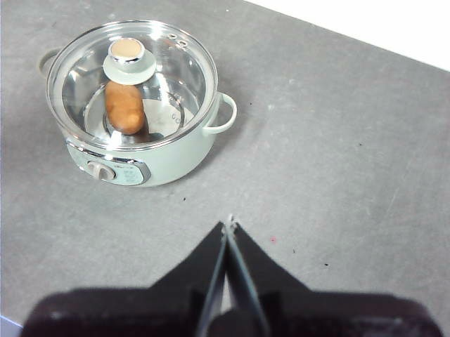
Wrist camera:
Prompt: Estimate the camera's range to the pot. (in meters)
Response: 0.460m

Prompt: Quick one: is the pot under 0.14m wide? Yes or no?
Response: no

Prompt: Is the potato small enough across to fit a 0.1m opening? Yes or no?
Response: yes

